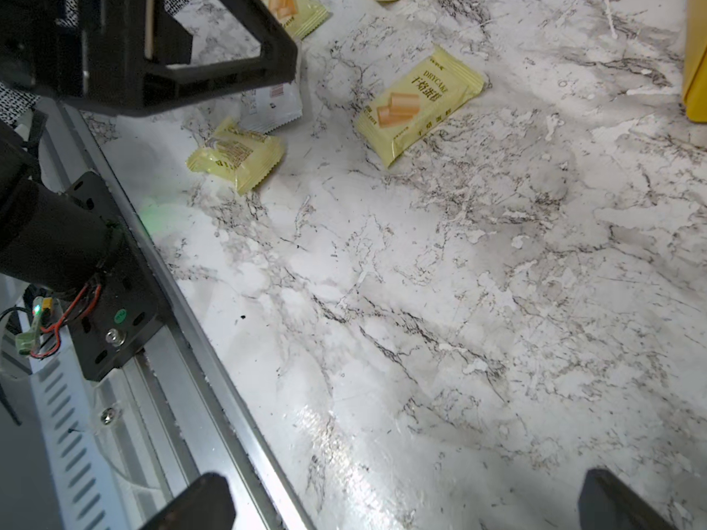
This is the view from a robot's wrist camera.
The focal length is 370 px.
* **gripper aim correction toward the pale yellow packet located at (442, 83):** 0.025 meters to the right, 0.090 meters up.
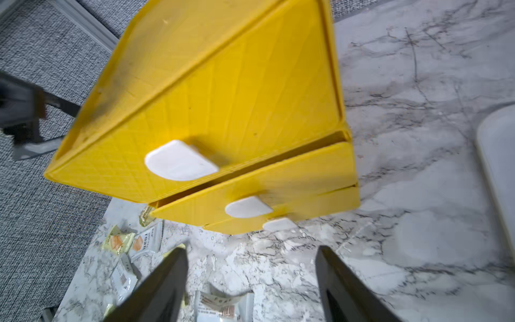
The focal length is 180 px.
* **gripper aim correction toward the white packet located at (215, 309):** 0.046 meters to the left, 0.180 meters down.
